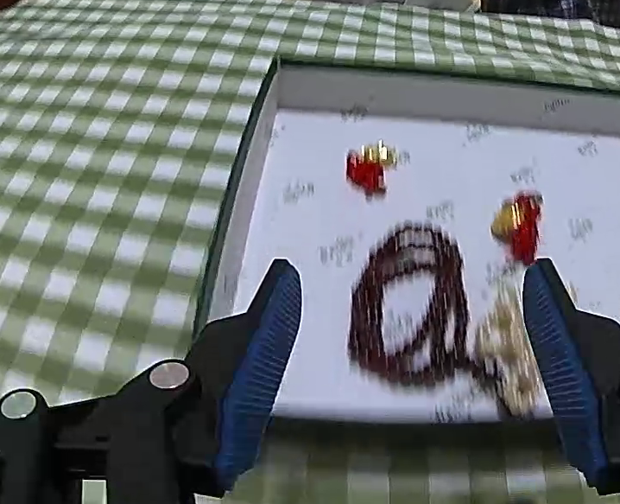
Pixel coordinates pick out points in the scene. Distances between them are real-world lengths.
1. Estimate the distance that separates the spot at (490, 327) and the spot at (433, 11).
It's about 33.3 cm.
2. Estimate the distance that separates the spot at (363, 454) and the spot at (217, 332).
It's about 11.2 cm.
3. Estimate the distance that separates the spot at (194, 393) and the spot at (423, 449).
It's about 12.7 cm.
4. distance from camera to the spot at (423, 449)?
Depth: 18.5 cm.
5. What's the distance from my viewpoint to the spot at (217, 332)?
Close to 9.7 cm.
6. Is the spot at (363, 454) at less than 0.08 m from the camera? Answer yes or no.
No
